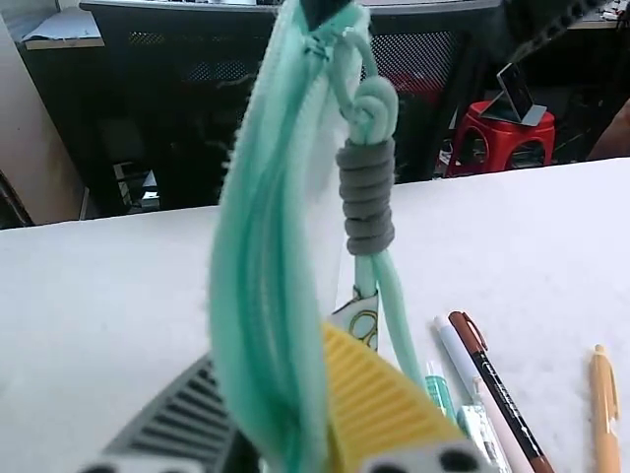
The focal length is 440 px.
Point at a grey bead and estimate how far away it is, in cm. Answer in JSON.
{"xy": [366, 197], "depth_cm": 13.5}
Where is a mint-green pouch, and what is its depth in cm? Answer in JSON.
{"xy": [267, 297], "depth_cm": 9.3}
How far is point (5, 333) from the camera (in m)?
0.325
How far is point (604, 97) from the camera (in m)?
1.625
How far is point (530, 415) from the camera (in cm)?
27.5
